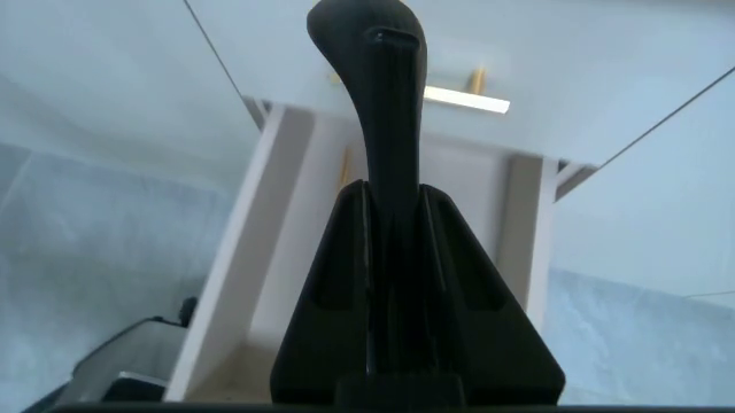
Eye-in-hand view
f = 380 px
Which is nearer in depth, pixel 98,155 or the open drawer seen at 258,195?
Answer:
the open drawer seen at 258,195
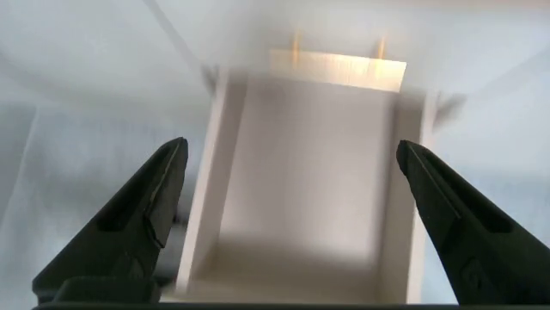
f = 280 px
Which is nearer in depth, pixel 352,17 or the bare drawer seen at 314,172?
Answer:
pixel 352,17
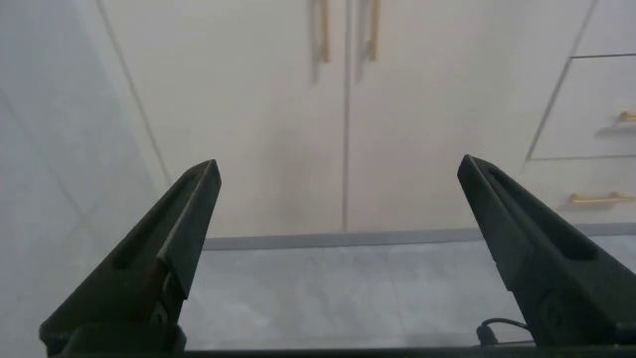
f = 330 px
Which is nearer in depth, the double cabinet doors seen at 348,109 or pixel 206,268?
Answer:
the double cabinet doors seen at 348,109
